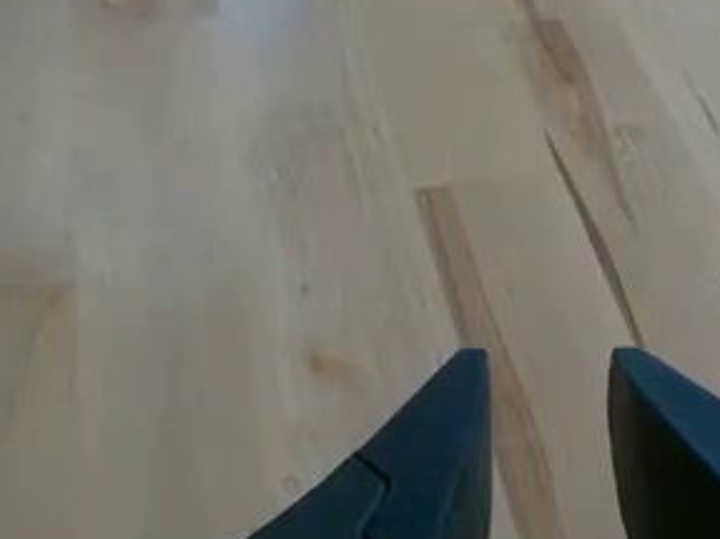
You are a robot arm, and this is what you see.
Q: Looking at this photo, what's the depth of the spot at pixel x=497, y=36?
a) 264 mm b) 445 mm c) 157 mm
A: a) 264 mm
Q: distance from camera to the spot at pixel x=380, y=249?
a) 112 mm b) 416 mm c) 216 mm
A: c) 216 mm
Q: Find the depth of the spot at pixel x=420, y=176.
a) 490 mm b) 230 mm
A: b) 230 mm
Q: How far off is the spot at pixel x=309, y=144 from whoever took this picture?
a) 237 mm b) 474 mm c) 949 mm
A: a) 237 mm
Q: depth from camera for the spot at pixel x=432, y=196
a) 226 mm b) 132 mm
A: a) 226 mm
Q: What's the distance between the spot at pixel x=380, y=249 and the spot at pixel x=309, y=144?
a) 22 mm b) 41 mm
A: b) 41 mm
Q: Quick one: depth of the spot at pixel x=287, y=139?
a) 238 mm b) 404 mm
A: a) 238 mm
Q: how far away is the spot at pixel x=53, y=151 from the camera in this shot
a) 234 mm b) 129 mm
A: a) 234 mm
